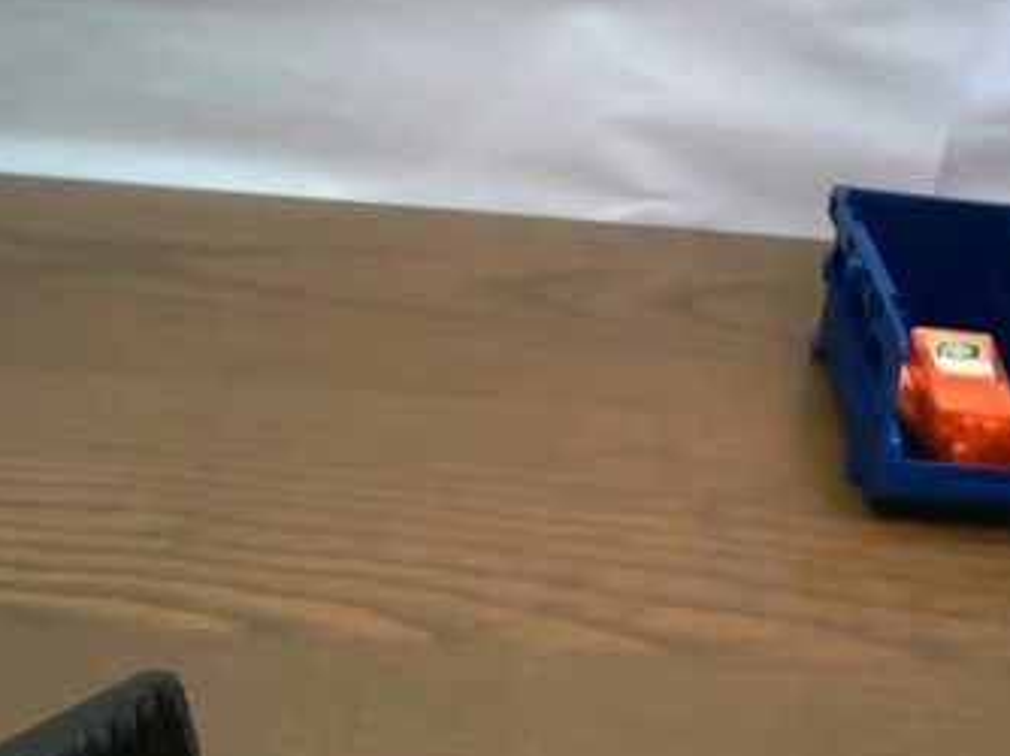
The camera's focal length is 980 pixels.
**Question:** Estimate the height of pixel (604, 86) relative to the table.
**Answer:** 0.086 m

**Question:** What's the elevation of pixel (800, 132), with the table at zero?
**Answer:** 0.071 m

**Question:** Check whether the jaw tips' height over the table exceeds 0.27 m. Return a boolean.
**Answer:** False

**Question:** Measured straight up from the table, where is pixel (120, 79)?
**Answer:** 0.064 m

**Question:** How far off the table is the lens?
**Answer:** 0.250 m

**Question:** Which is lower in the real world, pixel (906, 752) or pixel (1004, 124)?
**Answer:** Pixel (906, 752)

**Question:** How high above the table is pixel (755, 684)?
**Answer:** 0.000 m

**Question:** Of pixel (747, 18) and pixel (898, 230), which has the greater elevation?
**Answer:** Pixel (747, 18)

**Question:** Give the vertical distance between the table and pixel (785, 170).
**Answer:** 0.047 m

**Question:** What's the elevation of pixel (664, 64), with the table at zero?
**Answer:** 0.103 m

